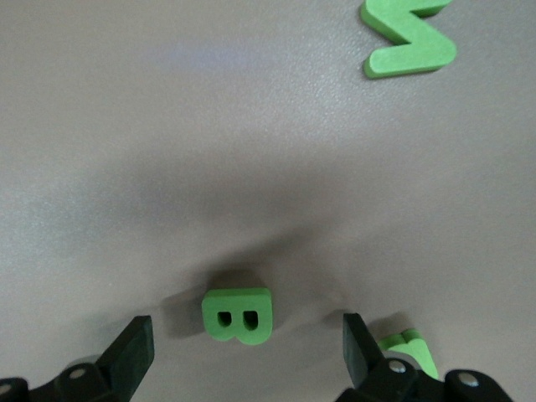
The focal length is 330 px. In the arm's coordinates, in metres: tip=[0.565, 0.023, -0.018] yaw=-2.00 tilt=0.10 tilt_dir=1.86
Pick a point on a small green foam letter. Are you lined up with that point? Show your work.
Small green foam letter: at (239, 313)
Spot straight below the gripper: (248, 320)
Error right in the image ≈ 0.000 m
Error up in the image ≈ 0.015 m
Image right, in the arm's axes = (cos(yaw), sin(yaw)) = (cos(-2.00), sin(-2.00)) = (-0.416, -0.909)
Image up, in the arm's axes = (-sin(yaw), cos(yaw)) = (0.909, -0.416)
Move = error right · image right + error up · image up = 0.000 · (-0.416, -0.909) + 0.015 · (0.909, -0.416) = (0.014, -0.006) m
Target = tip + move = (0.565, 0.023) + (0.014, -0.006) = (0.579, 0.017) m
Distance to move = √(0.014² + (-0.006)²) = 0.015 m
Lined up (within 0.02 m)? 0.015 < 0.02, so yes
